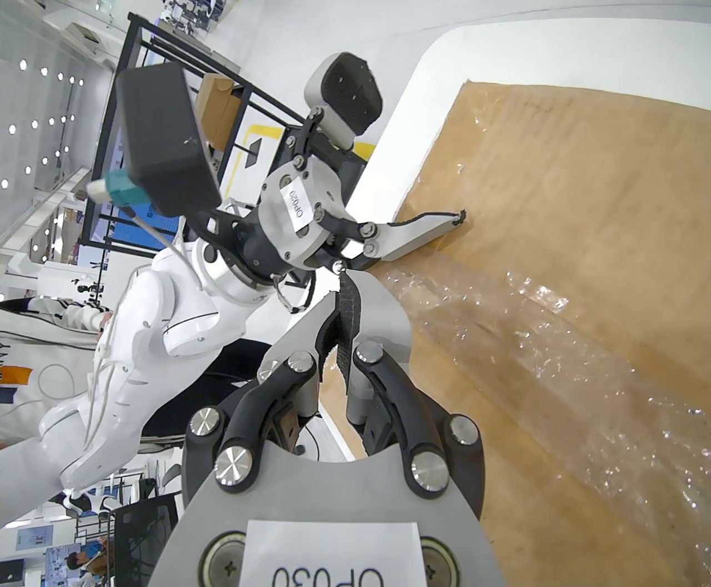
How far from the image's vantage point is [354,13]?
165.9 centimetres

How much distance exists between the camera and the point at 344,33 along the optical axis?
1.71m

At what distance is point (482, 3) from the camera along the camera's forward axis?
986mm

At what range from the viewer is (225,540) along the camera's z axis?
5.5 centimetres

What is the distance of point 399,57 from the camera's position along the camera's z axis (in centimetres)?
131.7

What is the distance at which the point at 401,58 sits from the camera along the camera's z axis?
1306 mm

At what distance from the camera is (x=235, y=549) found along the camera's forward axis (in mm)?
54

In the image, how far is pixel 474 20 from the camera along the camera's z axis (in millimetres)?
1015

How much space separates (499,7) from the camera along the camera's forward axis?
3.057 feet
